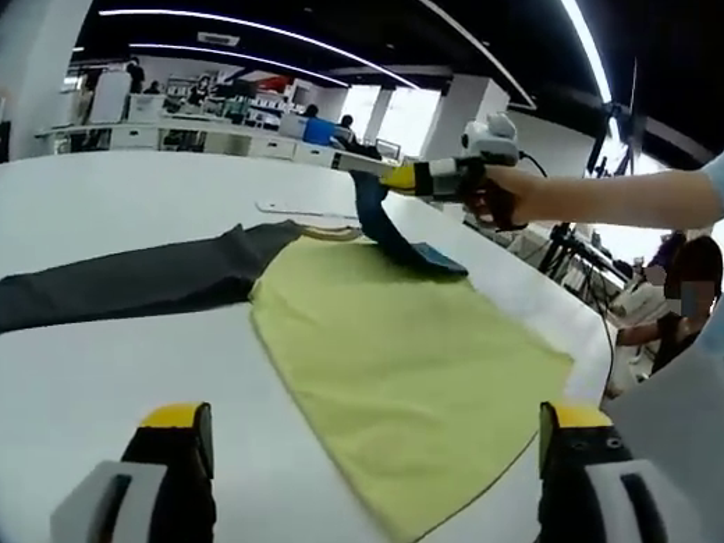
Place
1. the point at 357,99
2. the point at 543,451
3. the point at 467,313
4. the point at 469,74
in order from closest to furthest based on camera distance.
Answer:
the point at 543,451 < the point at 467,313 < the point at 469,74 < the point at 357,99

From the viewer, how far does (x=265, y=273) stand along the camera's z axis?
0.31m

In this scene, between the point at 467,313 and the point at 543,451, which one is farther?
the point at 467,313

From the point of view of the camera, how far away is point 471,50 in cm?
304.2

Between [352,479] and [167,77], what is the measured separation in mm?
7330

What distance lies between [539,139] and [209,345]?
5.64m

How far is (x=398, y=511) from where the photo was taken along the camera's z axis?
12.6cm

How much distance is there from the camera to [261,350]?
0.711 feet

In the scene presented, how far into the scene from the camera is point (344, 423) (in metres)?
0.18

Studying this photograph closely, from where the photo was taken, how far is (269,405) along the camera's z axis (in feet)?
0.57

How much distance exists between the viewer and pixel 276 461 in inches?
5.45

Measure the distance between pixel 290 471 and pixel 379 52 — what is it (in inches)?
231.20

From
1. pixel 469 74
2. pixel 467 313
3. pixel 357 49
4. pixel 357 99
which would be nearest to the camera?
pixel 467 313

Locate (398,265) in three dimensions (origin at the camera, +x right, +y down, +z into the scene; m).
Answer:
(0.056, -0.010, 0.443)

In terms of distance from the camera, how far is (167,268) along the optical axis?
0.26 meters

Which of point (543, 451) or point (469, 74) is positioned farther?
point (469, 74)

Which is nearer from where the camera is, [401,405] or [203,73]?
[401,405]

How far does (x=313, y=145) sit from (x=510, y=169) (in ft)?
7.71

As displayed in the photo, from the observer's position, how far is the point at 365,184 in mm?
371

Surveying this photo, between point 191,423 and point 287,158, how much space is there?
2508 millimetres

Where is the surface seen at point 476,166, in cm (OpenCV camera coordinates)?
(13.8, -12.9, 32.2)

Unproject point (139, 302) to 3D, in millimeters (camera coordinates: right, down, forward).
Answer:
(-195, 25, 201)

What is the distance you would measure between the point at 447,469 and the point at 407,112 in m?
6.43
